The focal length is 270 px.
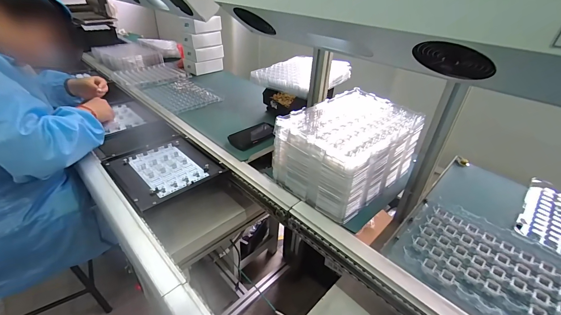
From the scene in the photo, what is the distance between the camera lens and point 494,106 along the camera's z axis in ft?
2.318

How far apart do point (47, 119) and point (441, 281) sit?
0.869 meters

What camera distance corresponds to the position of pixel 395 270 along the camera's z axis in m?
0.474

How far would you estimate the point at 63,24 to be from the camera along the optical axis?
2.563 ft

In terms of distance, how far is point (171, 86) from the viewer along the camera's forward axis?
3.759 feet

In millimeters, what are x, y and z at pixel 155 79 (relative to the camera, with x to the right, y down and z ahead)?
(-577, -362, 1228)

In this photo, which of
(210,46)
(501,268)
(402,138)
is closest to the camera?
(501,268)

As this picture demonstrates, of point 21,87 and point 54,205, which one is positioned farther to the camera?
point 54,205

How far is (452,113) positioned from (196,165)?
2.010 ft

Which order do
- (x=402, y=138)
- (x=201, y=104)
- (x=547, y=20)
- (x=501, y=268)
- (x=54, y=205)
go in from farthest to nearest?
1. (x=201, y=104)
2. (x=54, y=205)
3. (x=402, y=138)
4. (x=501, y=268)
5. (x=547, y=20)

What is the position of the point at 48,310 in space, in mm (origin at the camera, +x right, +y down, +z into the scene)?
(-923, 610, 1057)

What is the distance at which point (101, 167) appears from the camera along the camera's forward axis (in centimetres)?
67.8

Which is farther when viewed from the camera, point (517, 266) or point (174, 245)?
point (174, 245)

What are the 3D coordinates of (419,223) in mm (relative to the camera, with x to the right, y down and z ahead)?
(286, 136, 545)

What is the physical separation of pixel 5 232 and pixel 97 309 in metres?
0.565

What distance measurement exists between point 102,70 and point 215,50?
567 mm

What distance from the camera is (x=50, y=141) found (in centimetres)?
58.4

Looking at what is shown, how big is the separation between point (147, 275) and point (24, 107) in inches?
18.79

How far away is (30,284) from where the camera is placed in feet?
2.821

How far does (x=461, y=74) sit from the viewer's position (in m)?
0.426

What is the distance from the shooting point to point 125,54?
1394 millimetres

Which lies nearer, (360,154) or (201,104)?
(360,154)

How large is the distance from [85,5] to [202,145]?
1952 mm
